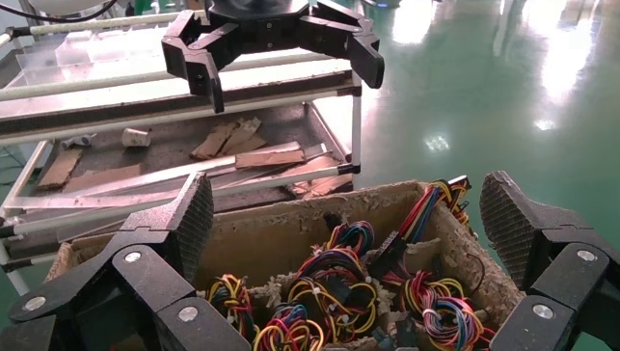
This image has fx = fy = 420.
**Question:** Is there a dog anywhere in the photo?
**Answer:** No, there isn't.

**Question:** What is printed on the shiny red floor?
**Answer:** The floor is green, with no visible print.

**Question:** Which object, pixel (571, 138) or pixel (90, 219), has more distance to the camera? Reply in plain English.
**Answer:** Pixel (571, 138).

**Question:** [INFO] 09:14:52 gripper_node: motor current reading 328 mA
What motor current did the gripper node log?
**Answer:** 328 mA

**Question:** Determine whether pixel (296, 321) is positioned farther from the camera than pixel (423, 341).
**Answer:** no

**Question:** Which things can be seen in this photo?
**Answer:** Wire bundles, a worn box, a rack, cardboard scraps, black grippers, a floor.

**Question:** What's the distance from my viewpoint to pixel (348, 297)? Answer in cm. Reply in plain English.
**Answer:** Looks like 38.3 cm.

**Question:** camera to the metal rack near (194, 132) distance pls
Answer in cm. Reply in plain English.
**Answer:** Somewhere near 177.0 cm.

